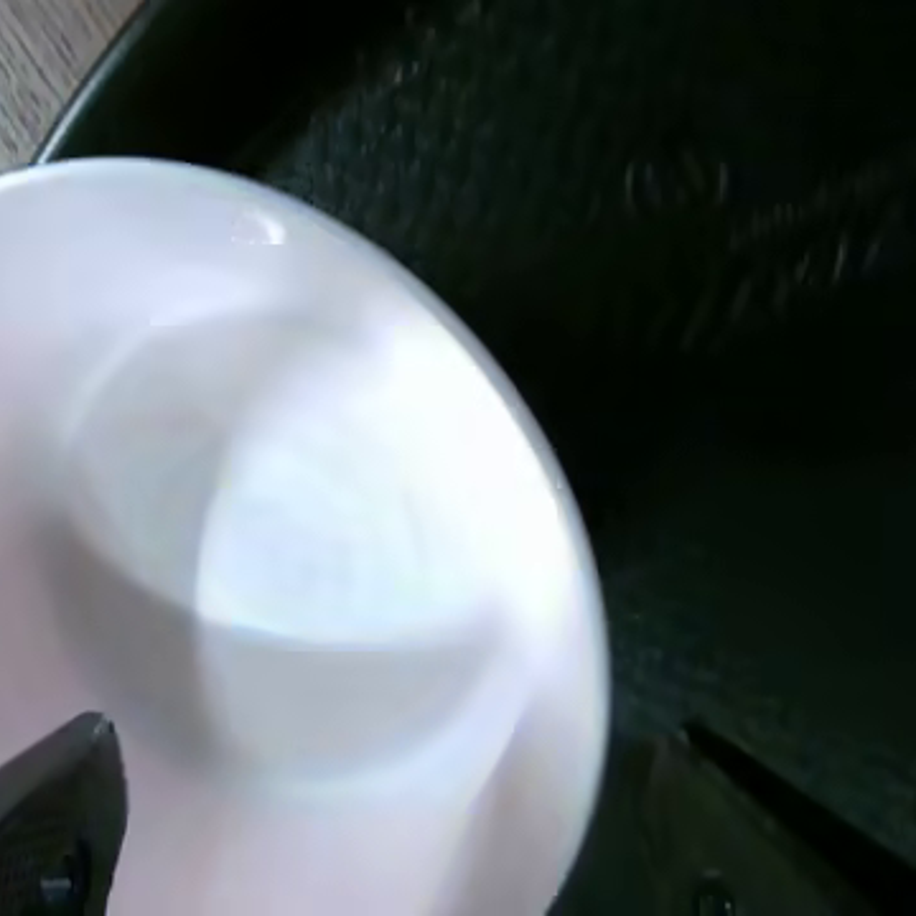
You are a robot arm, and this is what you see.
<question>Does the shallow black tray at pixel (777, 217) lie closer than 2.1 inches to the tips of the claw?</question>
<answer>no</answer>
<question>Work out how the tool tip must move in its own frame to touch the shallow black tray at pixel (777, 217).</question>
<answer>right by 2.2 inches, up by 2.1 inches, forward by 2.0 inches</answer>
